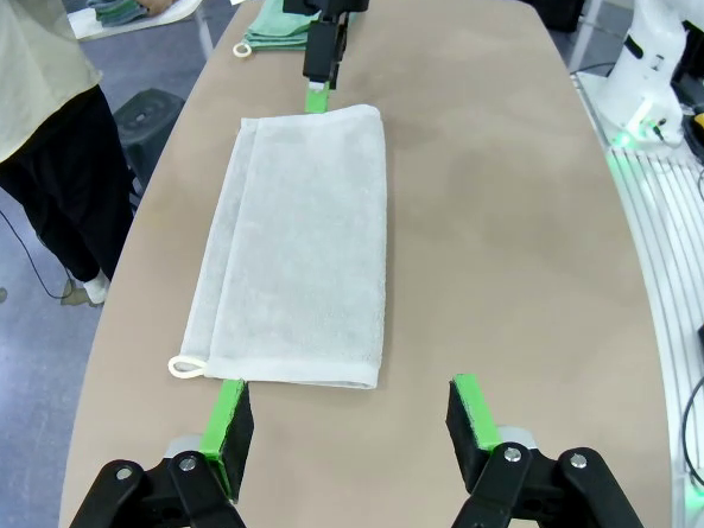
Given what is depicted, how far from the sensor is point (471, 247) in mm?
434

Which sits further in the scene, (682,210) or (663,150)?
(663,150)

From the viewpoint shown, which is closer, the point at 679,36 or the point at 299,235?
the point at 299,235

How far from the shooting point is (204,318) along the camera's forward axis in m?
0.399

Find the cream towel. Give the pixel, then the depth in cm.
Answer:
(298,256), 43.0 cm

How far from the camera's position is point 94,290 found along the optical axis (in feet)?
4.120

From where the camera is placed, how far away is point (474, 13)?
69.4cm

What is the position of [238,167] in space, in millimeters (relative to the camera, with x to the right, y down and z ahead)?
(-136, -116, 497)

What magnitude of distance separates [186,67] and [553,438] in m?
2.353

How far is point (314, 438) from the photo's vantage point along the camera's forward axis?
1.122 ft

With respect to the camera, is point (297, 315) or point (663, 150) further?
point (663, 150)

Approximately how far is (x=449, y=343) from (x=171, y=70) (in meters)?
2.270

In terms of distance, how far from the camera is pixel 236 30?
2.235 feet

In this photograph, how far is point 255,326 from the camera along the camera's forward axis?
15.44 inches

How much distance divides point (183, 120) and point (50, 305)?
4.132ft

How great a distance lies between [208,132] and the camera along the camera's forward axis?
0.535 meters

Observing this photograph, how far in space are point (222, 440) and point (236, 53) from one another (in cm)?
66.2

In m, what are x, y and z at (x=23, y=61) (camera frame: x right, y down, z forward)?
(-0.523, -0.330, 0.486)
